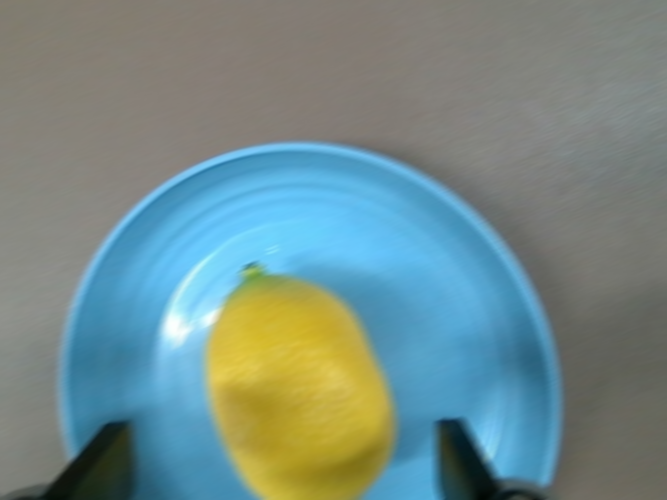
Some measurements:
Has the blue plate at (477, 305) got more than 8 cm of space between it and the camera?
Yes.
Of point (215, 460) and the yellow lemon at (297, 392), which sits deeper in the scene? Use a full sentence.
Of point (215, 460) and the yellow lemon at (297, 392), the one farther from the camera is point (215, 460).
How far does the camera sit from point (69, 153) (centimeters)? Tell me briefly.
Point (69, 153) sits 23 cm from the camera.
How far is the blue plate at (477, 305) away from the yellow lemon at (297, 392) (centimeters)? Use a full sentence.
The yellow lemon at (297, 392) lies at a distance from the blue plate at (477, 305) of about 8 cm.
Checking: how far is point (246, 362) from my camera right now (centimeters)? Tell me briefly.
The distance from the camera to point (246, 362) is 16 cm.
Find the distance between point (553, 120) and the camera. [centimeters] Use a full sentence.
In this image, the depth of point (553, 120) is roughly 20 cm.
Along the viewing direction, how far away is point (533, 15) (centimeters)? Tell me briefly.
The camera sees point (533, 15) at a depth of 20 cm.
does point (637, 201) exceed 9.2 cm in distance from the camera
Yes.
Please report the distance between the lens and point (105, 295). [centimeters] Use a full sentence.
The distance between the camera and point (105, 295) comes out to 20 cm.
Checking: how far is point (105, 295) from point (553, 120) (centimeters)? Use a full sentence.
Measured point to point, point (105, 295) and point (553, 120) are 19 cm apart.
